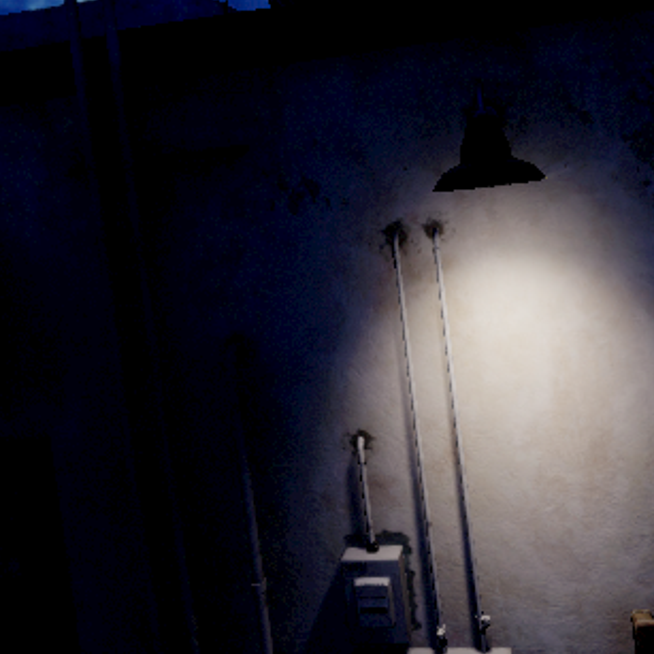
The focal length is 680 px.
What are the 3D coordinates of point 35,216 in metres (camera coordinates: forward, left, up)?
(3.81, 1.55, 0.61)

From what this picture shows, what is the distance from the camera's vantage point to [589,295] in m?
3.13

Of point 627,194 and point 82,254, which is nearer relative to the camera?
point 627,194

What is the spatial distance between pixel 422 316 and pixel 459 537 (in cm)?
112

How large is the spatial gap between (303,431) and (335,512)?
0.44m

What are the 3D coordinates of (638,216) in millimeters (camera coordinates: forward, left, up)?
(2983, -1436, 497)

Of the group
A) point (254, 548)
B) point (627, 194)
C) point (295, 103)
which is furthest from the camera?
point (254, 548)

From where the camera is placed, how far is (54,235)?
3805 mm

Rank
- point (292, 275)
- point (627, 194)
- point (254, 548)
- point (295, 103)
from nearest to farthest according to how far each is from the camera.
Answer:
1. point (627, 194)
2. point (295, 103)
3. point (292, 275)
4. point (254, 548)

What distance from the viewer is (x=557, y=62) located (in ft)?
9.55

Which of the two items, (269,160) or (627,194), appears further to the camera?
(269,160)

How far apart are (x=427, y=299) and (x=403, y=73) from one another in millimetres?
1107

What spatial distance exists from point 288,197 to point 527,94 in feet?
4.18

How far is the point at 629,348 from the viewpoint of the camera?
3.14 m

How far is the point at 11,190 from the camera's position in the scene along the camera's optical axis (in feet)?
12.5

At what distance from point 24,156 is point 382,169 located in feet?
6.39

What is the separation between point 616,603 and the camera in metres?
3.44

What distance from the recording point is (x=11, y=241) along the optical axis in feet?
12.7

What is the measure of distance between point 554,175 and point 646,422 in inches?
48.9

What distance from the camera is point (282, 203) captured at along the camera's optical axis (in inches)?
135

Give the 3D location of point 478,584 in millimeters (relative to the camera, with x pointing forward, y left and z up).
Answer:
(3559, -754, -1241)

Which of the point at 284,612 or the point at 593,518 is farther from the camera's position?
the point at 284,612

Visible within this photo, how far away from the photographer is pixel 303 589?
3.88 m
